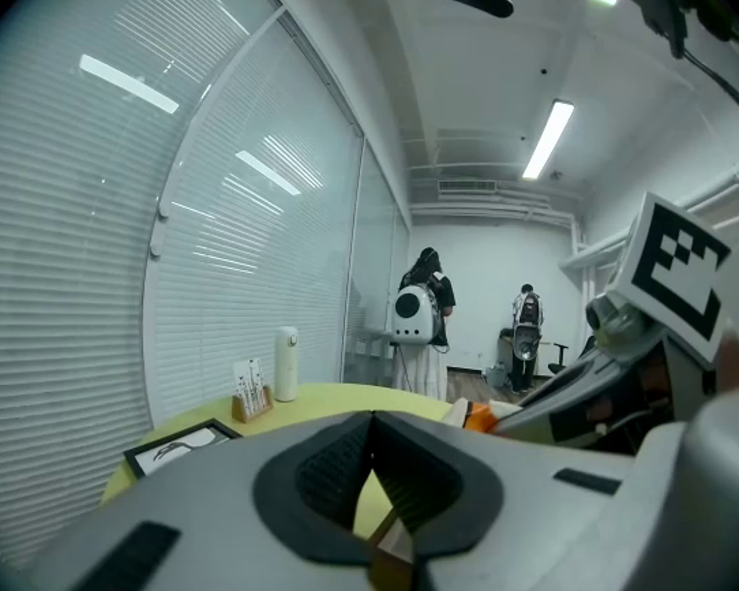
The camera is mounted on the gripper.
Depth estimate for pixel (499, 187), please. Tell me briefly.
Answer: Looks like 2.73 m.
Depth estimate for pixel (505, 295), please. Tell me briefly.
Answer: Looks like 3.01 m.
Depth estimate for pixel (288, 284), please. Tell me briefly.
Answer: Looks like 0.83 m.
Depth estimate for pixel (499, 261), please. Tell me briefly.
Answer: Looks like 3.08 m.
